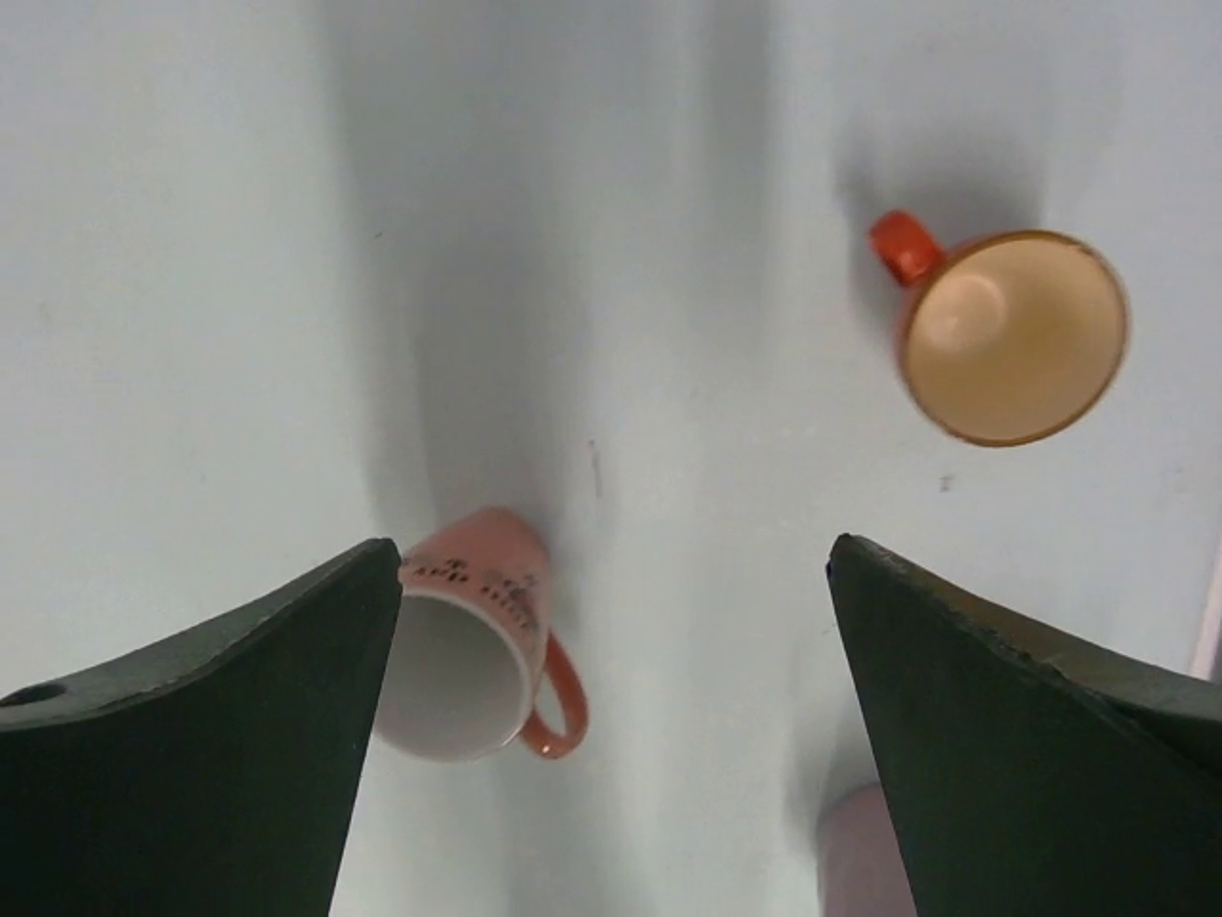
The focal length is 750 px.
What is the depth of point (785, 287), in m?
0.272
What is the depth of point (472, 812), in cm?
37.8
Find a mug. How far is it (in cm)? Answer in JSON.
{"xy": [1012, 342], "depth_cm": 25.5}
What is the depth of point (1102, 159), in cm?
24.7
